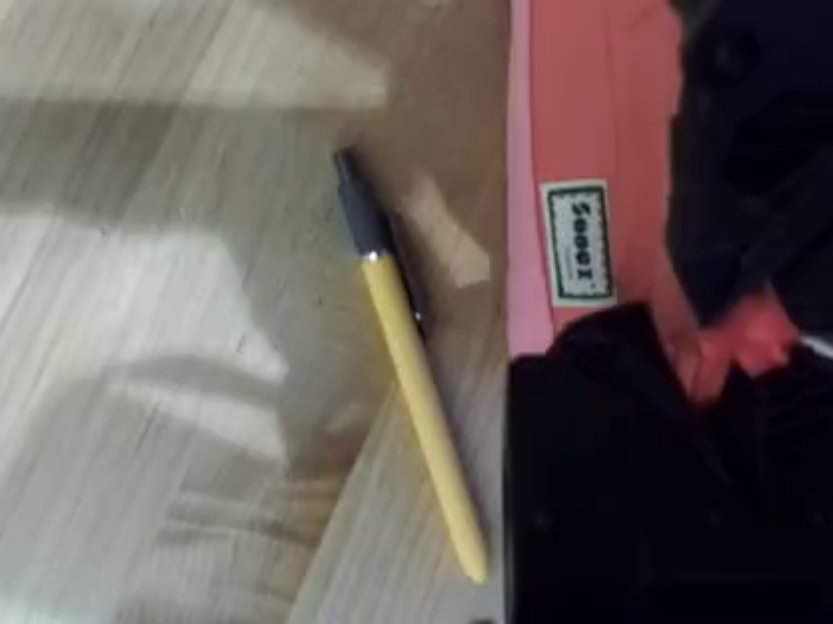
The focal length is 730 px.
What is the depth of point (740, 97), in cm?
12.6
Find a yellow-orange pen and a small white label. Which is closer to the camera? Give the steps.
Yellow-orange pen: pixel (414, 375), depth ≈ 22.8 cm
Small white label: pixel (576, 243), depth ≈ 20.1 cm
Depths: 20.1 < 22.8
Closer to the camera: small white label
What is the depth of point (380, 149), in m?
0.23
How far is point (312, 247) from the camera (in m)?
0.22
